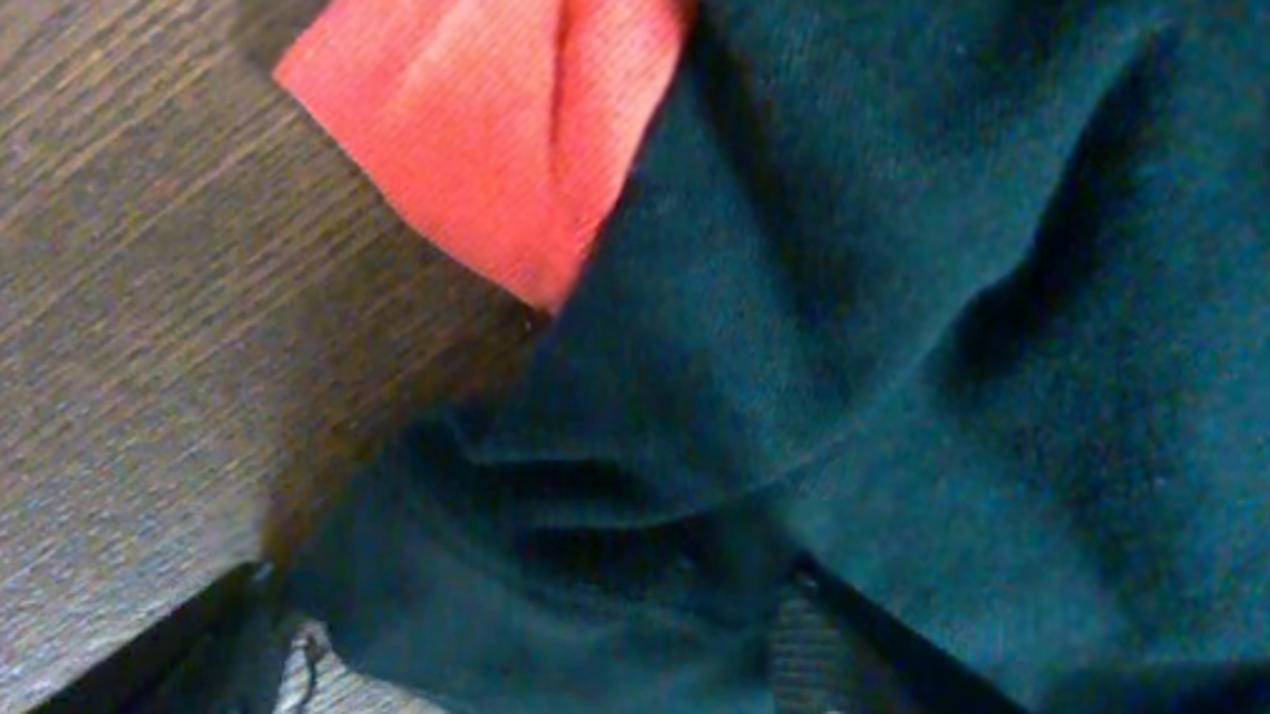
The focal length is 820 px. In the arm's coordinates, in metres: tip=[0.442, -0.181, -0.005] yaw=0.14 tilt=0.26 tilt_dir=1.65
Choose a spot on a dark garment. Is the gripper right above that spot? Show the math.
Dark garment: pixel (936, 235)
Where the gripper would land: (524, 605)
Gap right in the image: about 0.037 m
Gap up in the image: about 0.044 m
Image right, in the arm's axes = (cos(yaw), sin(yaw)) = (cos(0.14), sin(0.14)) = (0.990, 0.140)
Image up, in the arm's axes = (-sin(yaw), cos(yaw)) = (-0.140, 0.990)
Move = gap right * image right + gap up * image up = 0.037 * (0.990, 0.140) + 0.044 * (-0.140, 0.990) = (0.030, 0.049) m
Goal = tip + move = (0.442, -0.181) + (0.030, 0.049) = (0.472, -0.132) m
Distance to move = sqrt(0.030^2 + 0.049^2) = 0.057 m
Lined up (within 0.02 m)? 0.057 >= 0.02, so no
